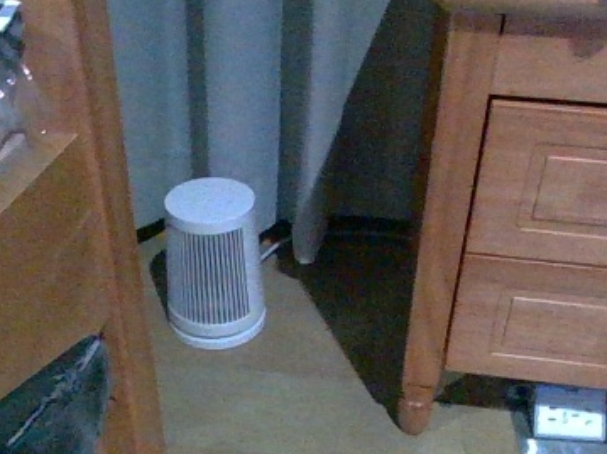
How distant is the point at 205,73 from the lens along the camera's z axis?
864mm

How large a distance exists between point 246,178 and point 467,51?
46.3 cm

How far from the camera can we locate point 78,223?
1.588ft

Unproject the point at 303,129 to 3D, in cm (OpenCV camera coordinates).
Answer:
(0.0, -13.2, 91.3)

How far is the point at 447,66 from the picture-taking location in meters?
0.519

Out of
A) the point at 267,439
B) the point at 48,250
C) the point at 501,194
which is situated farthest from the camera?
the point at 267,439

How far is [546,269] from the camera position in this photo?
0.602 metres

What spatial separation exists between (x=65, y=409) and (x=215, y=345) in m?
0.806

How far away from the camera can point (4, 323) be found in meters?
0.379

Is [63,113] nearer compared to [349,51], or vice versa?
[63,113]

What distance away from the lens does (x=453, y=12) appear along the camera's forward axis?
0.495m

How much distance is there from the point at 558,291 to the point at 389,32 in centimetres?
41.9

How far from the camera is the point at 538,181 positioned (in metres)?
0.557

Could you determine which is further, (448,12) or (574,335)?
(574,335)

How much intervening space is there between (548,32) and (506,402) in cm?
46.9

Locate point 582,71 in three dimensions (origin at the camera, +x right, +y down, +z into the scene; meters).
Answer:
(0.211, -0.117, 0.503)

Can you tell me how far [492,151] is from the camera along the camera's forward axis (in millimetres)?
549
